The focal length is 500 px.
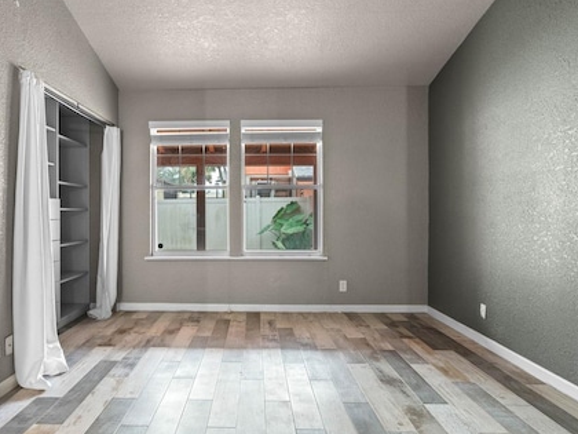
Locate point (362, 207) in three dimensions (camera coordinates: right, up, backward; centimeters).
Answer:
(84, 11, -594)

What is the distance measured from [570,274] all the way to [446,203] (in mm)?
2181

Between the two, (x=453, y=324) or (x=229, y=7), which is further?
(x=453, y=324)

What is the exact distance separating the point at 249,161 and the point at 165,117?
3.70 feet

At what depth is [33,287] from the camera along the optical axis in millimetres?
3184

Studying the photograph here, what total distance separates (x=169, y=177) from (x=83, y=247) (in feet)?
4.29

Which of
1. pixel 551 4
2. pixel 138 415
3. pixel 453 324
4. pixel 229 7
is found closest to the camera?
pixel 138 415

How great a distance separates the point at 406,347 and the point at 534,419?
152 cm

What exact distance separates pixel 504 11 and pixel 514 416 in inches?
121

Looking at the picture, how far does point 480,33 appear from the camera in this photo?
4.62 m

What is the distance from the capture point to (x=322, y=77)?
567 cm

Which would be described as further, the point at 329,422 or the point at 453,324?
the point at 453,324

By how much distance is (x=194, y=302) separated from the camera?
5797mm

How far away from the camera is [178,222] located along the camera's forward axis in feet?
19.4

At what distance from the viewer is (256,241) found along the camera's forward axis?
19.6 ft

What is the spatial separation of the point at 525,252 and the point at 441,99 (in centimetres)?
232

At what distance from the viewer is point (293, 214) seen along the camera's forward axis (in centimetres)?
601

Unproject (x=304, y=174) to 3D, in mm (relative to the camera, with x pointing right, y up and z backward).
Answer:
(174, 507, -5984)

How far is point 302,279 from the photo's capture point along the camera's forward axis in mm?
5878

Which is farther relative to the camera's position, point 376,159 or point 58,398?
point 376,159

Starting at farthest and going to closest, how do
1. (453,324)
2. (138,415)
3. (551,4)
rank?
(453,324) → (551,4) → (138,415)

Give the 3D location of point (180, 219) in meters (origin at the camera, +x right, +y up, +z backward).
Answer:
(-1.32, -0.03, -5.92)

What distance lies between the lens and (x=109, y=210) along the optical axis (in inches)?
207
